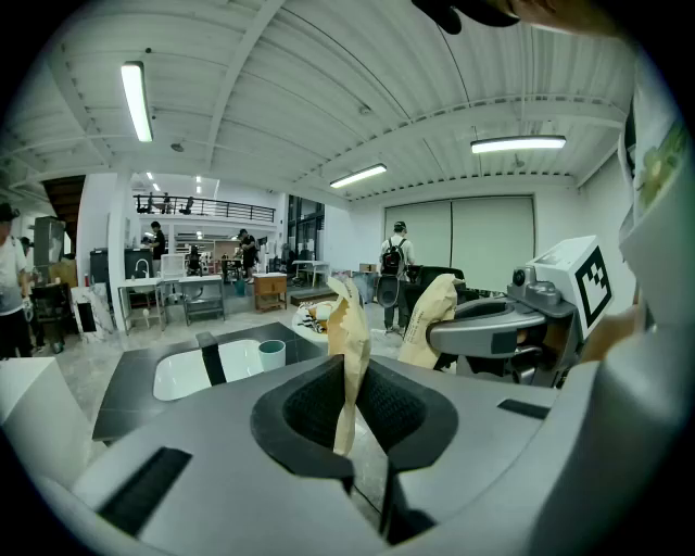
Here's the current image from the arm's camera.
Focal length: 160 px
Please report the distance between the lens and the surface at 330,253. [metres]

5.92 meters.

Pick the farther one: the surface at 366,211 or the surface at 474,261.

The surface at 366,211.

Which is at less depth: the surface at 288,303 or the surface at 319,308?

The surface at 319,308.

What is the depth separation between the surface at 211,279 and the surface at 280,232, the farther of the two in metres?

3.60 meters.

